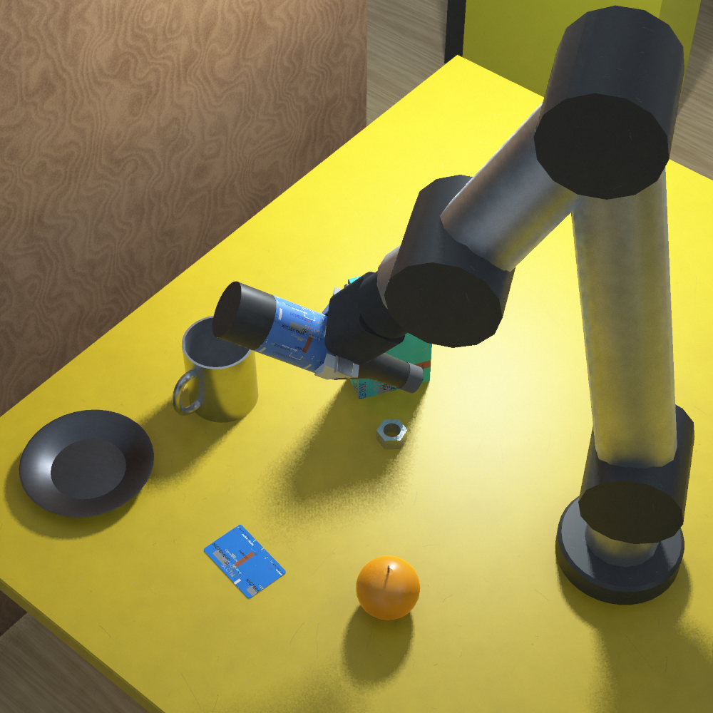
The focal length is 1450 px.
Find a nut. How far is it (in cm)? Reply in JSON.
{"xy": [391, 428], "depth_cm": 176.0}
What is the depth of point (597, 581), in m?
1.587
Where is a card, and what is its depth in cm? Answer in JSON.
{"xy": [244, 561], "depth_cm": 164.3}
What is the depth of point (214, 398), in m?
1.741
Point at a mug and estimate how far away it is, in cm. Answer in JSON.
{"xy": [216, 384], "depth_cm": 172.1}
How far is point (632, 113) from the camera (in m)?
1.120
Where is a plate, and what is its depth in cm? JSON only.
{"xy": [86, 463], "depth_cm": 173.0}
